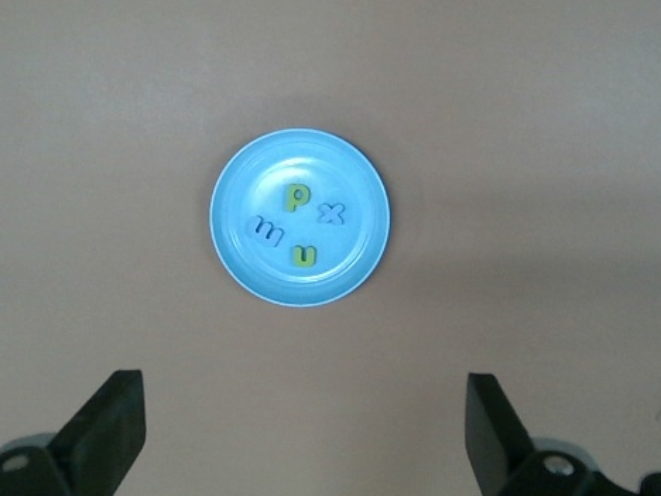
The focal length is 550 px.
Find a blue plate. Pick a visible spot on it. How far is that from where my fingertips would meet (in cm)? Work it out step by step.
Where the fingertips would meet: pixel (304, 403), depth ≈ 16.4 cm
Blue plate: pixel (298, 211), depth ≈ 62.5 cm
Ahead = object depth - fingertip depth = 62.5 - 16.4 = 46.1 cm
Right of the fingertips ≈ -3.6 cm
Down from the fingertips ≈ -4.6 cm
Distance = sqrt(ahead^2 + right^2 + down^2) = sqrt(46.1^2 + (-3.6)^2 + (-4.6)^2) = 46.5 cm
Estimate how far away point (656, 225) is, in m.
0.628
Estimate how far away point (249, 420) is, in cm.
65.9
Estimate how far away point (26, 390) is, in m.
0.659
